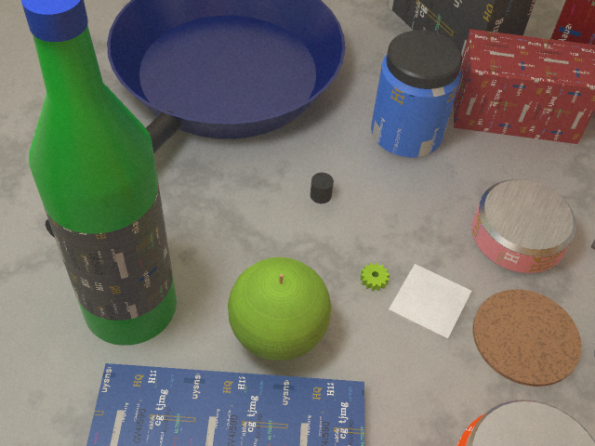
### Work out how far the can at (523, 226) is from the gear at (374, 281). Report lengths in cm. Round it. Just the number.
14

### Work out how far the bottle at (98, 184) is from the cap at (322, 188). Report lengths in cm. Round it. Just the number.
27

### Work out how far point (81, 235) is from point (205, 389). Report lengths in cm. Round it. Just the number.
16

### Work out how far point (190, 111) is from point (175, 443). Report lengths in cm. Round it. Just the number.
35

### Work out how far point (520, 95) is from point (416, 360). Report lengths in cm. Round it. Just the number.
28

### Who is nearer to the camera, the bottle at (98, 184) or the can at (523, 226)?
bottle

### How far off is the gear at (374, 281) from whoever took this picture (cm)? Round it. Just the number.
63

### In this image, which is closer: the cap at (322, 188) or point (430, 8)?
cap at (322, 188)

